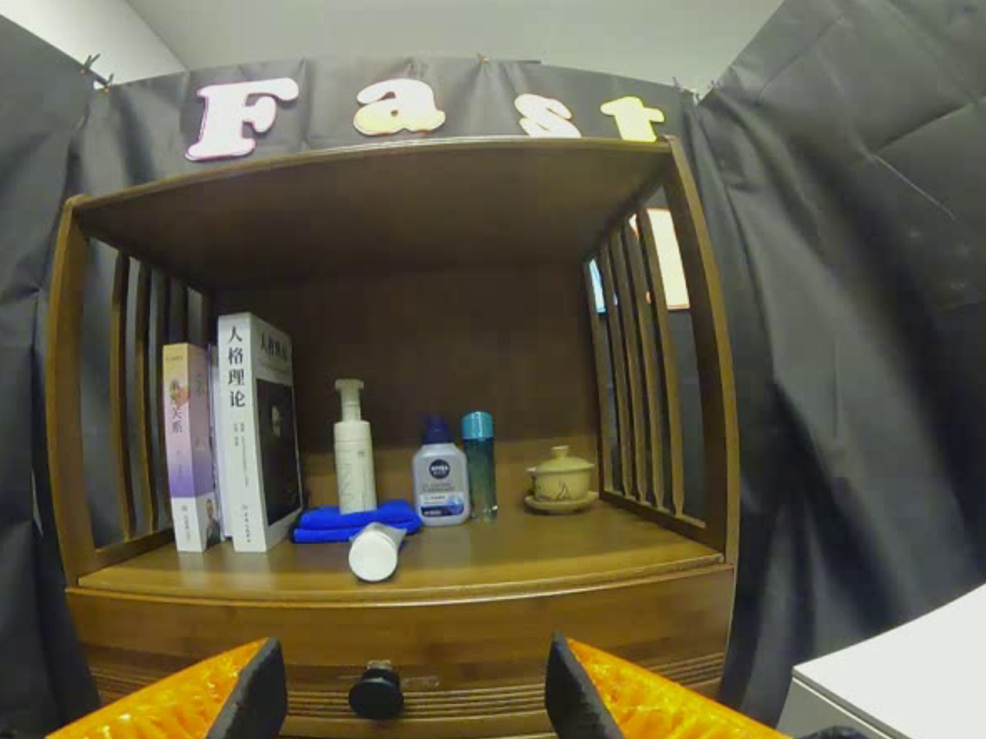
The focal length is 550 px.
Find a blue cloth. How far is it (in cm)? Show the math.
Position in the image: (324, 524)
Edge pixels: (295, 527), (418, 516)
Size in the image = √((418 - 295)² + (527 - 516)²) = 123 px
Physical size ≈ 13.3 cm
Depth = focal length × physical size / size in the image = 550 × 13.3 / 123 = 59.5 cm
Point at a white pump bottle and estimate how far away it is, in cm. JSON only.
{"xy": [354, 432], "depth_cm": 63.5}
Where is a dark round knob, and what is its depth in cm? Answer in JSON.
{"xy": [376, 691], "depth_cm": 33.4}
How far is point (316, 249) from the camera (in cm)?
60.8
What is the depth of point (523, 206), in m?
0.509
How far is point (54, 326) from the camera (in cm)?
39.1
